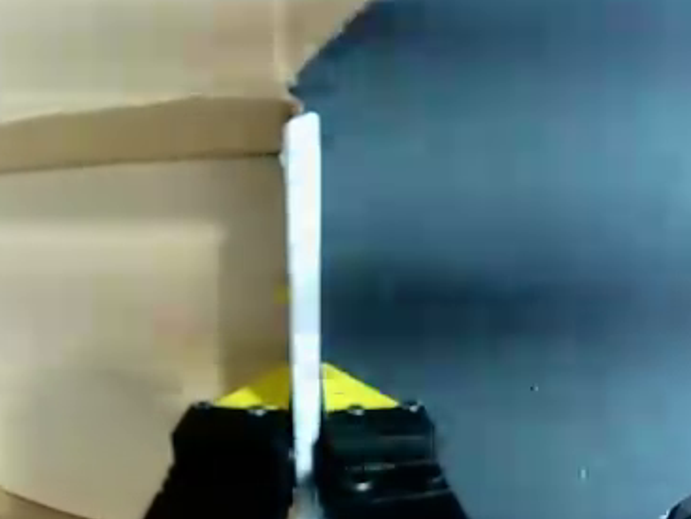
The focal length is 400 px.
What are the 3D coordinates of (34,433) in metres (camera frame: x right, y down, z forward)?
(-0.109, 0.068, 0.101)

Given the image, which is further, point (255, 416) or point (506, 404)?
point (506, 404)

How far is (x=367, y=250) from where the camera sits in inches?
4.20

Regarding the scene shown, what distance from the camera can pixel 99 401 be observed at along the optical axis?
0.10 meters

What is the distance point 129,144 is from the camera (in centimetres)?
9.2

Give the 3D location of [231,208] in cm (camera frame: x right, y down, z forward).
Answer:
(-2.9, -1.3, 9.8)

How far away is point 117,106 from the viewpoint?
0.293ft

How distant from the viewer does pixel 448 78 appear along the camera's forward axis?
103 mm

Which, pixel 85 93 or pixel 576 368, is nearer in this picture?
pixel 85 93

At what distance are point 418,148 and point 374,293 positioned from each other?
0.04m

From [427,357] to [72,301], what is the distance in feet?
0.35

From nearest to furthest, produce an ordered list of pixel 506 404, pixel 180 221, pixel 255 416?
1. pixel 255 416
2. pixel 180 221
3. pixel 506 404

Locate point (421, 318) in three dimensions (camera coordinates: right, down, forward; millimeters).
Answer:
(22, 17, 111)

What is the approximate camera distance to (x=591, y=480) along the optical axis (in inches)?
5.36

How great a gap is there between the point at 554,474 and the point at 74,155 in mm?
207

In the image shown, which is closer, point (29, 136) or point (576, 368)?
point (29, 136)

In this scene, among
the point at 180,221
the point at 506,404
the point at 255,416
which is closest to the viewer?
the point at 255,416

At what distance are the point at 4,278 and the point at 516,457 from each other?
18.8 cm

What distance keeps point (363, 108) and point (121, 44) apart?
0.07m

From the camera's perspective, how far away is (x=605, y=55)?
10.8 centimetres

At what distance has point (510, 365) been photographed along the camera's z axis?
0.12 meters

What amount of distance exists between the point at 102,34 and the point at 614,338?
0.20 m

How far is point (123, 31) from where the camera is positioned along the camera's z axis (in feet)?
0.28
